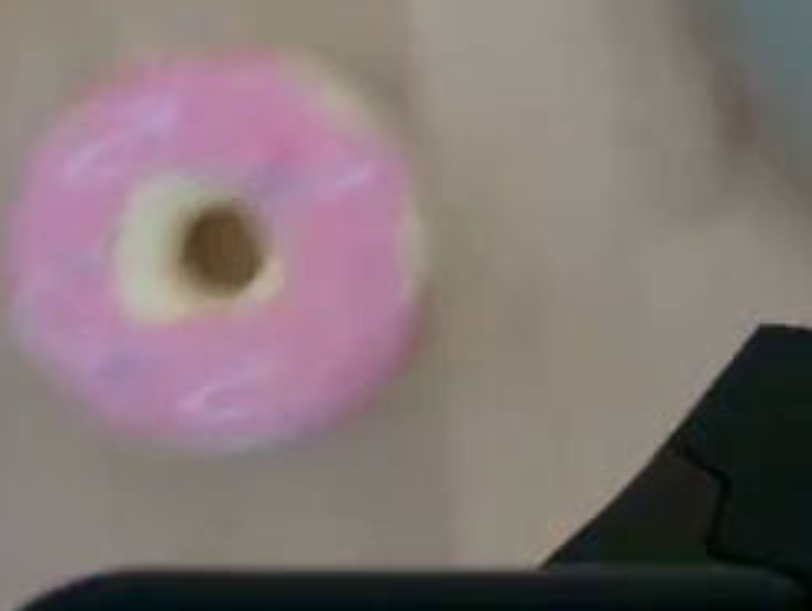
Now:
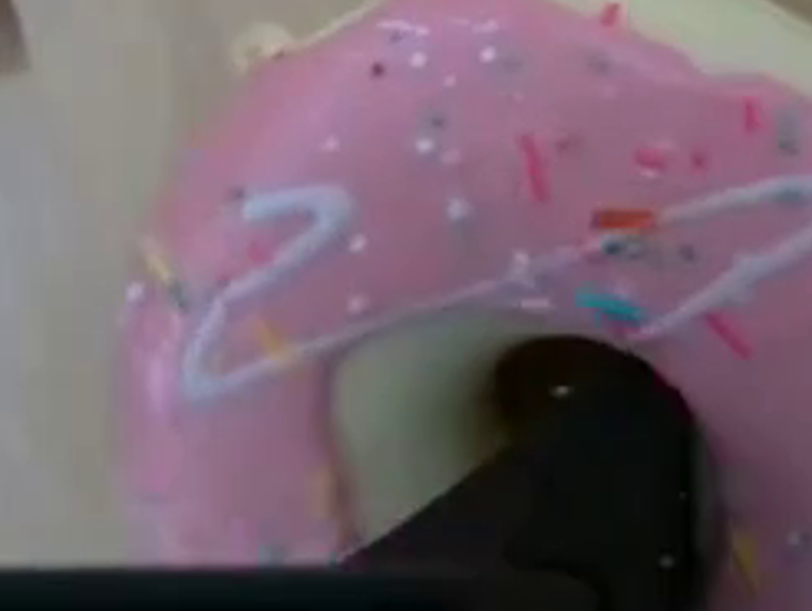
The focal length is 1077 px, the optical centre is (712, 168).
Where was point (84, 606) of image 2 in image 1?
on the gripper
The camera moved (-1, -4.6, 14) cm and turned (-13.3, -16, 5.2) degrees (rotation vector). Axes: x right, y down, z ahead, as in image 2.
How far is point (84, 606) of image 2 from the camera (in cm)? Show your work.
Same point in image 1: it moves with the camera, so can't triangulate
Depth by eye ≈ 3.5 cm
